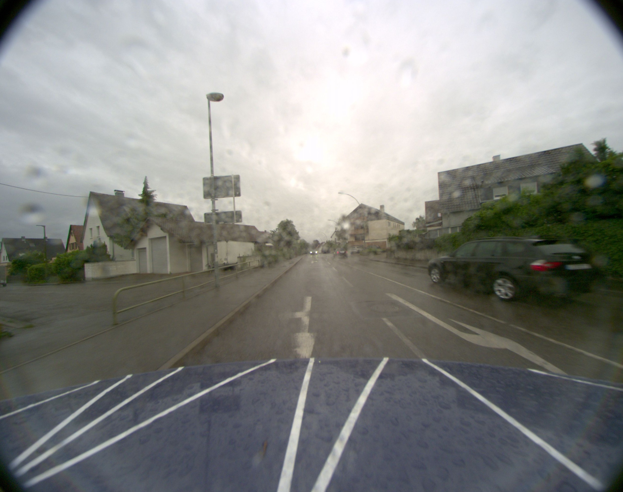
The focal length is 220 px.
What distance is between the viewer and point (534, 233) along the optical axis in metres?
9.08

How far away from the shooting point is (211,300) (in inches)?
278

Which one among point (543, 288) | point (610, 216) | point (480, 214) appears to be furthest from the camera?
point (480, 214)

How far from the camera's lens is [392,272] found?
12680 mm

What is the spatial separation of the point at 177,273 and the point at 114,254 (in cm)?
1228

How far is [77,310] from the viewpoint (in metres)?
7.49

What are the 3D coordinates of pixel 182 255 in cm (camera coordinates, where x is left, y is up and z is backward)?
(1169, -66, -1963)

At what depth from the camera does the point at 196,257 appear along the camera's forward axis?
64.4ft

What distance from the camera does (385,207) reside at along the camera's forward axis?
186 ft

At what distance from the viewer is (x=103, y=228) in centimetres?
2554

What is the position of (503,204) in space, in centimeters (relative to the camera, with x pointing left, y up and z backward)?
(-882, 203, -1010)

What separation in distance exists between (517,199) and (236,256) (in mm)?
18242

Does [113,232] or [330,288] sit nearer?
[330,288]

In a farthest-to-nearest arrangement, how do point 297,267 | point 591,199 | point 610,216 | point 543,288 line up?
point 297,267, point 591,199, point 610,216, point 543,288

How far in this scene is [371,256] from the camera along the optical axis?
28188mm

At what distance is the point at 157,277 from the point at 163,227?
162 inches

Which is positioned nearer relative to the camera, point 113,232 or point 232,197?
point 232,197

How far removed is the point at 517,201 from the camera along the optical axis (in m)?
10.4

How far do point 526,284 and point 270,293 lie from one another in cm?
739

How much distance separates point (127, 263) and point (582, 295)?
29205 millimetres

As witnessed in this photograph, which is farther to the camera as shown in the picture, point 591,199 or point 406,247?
point 406,247

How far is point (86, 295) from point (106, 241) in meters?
19.7

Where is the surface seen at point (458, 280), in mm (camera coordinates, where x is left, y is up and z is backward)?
(-4817, -1070, -7207)
